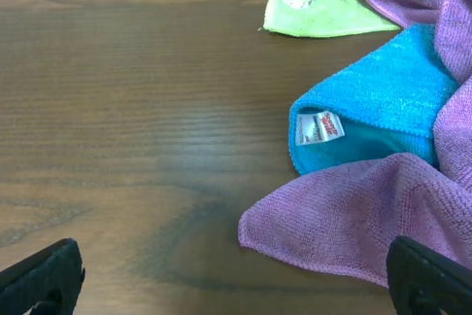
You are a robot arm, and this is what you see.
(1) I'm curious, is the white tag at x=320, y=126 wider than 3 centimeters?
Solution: No.
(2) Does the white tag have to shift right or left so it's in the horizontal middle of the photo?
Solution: Left.
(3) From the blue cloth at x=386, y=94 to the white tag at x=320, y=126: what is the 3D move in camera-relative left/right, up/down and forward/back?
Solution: Left: 4.2 centimeters / down: 2.1 centimeters / forward: 0.1 centimeters.
